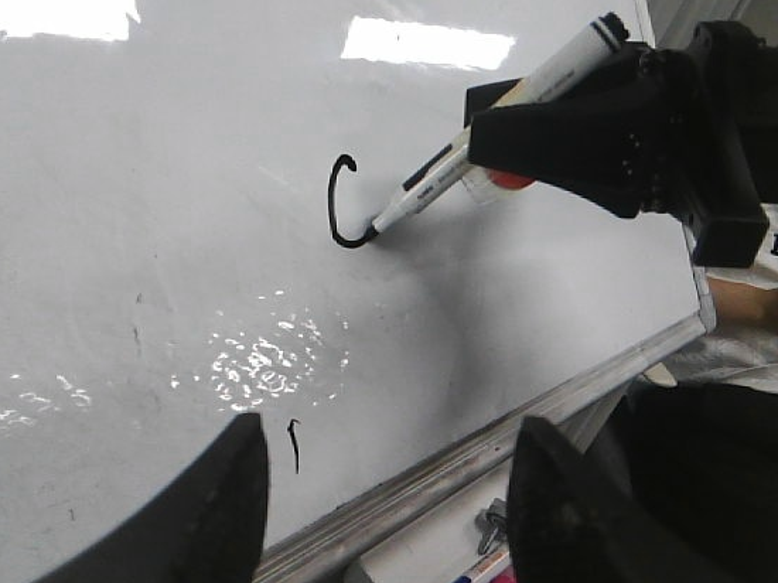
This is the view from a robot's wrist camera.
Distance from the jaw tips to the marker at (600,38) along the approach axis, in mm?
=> Estimated 176 millimetres.
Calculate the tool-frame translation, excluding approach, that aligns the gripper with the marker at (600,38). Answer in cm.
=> The gripper should go 7.9 centimetres to the right and 5.9 centimetres up.
